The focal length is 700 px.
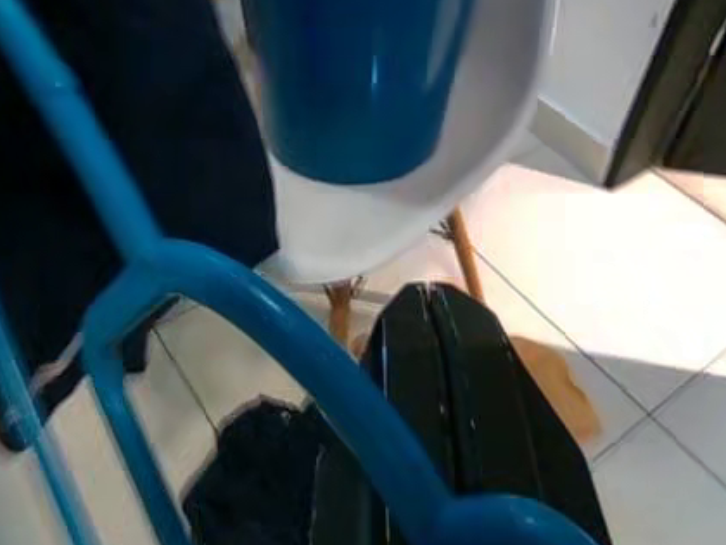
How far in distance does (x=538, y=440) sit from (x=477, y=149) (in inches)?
28.76

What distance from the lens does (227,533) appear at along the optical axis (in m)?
0.86

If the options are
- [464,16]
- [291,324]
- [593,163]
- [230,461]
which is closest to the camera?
[291,324]

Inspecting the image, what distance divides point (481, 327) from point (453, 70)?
70.4 centimetres

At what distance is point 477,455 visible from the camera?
0.07 meters

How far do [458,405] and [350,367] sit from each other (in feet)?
0.04

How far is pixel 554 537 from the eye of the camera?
0.07 metres

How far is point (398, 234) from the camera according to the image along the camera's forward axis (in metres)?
0.77

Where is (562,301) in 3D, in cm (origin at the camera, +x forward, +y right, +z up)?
(121.0, 34.3, -4.8)

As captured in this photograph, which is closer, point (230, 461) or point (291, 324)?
point (291, 324)

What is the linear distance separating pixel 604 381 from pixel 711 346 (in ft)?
0.71

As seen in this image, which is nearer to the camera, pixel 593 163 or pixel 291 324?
pixel 291 324

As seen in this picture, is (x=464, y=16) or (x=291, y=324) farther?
(x=464, y=16)

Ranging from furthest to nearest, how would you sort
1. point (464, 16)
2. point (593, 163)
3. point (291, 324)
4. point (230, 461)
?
1. point (593, 163)
2. point (230, 461)
3. point (464, 16)
4. point (291, 324)

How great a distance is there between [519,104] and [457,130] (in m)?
0.08

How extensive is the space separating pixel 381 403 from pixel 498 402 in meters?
0.01

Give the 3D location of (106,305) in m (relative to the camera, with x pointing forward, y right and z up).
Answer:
(0.134, -0.049, -0.006)

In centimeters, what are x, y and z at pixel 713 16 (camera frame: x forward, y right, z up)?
(118.6, 61.6, 45.0)

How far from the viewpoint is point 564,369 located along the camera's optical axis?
110.4cm

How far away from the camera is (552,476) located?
0.07m

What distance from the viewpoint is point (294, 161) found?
81.4cm

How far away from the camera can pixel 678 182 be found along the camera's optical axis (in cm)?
144.7

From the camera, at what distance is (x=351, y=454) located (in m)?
0.08
